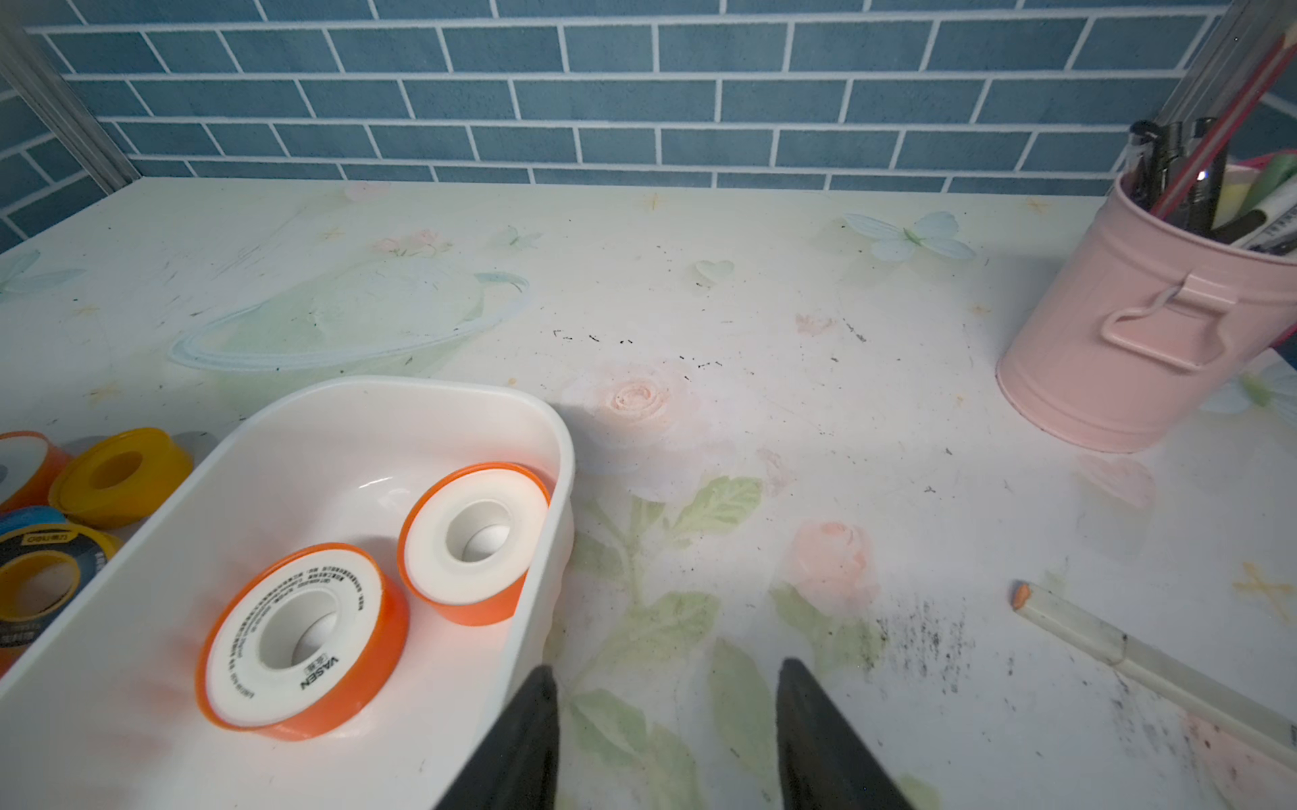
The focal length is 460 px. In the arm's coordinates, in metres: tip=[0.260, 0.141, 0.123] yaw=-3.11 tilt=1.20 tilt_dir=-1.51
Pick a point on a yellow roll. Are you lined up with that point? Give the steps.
Yellow roll: at (115, 484)
Where the gripper would land if it went straight down: (675, 768)
Gap right in the picture ~ -0.335 m
Gap up in the picture ~ 0.127 m
Picture right, in the arm's axes = (cos(yaw), sin(yaw)) = (cos(-3.11), sin(-3.11)) = (-1.000, -0.032)
Picture up, in the arm's axes = (-sin(yaw), cos(yaw)) = (0.032, -1.000)
Move = gap right * picture right + gap up * picture up = -0.335 * (-1.000, -0.032) + 0.127 * (0.032, -1.000) = (0.339, -0.116) m
New position = tip + move = (0.260, 0.141) + (0.339, -0.116) = (0.599, 0.025) m
Length of the move = sqrt(0.339**2 + (-0.116)**2) = 0.358 m
Lined up (within 0.02 m)? 0.358 >= 0.02, so no
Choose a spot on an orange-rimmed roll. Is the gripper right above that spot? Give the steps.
Orange-rimmed roll: at (321, 676)
Where the gripper would land if it went straight down: (675, 768)
Gap right in the picture ~ -0.139 m
Gap up in the picture ~ 0.022 m
Picture right, in the arm's axes = (cos(yaw), sin(yaw)) = (cos(-3.11), sin(-3.11)) = (-1.000, -0.032)
Picture up, in the arm's axes = (-sin(yaw), cos(yaw)) = (0.032, -1.000)
Move = gap right * picture right + gap up * picture up = -0.139 * (-1.000, -0.032) + 0.022 * (0.032, -1.000) = (0.140, -0.018) m
New position = tip + move = (0.260, 0.141) + (0.140, -0.018) = (0.400, 0.123) m
Length of the move = sqrt(0.140**2 + (-0.018)**2) = 0.141 m
Lined up (within 0.02 m)? 0.141 >= 0.02, so no
